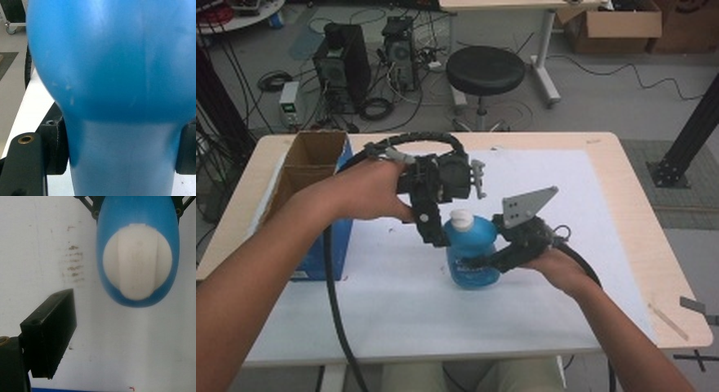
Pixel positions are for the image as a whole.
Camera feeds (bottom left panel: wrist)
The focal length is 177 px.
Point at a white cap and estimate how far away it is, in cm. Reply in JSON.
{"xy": [137, 265], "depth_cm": 7.7}
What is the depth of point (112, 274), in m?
0.082
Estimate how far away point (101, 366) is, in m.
0.322
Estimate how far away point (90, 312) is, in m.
0.310
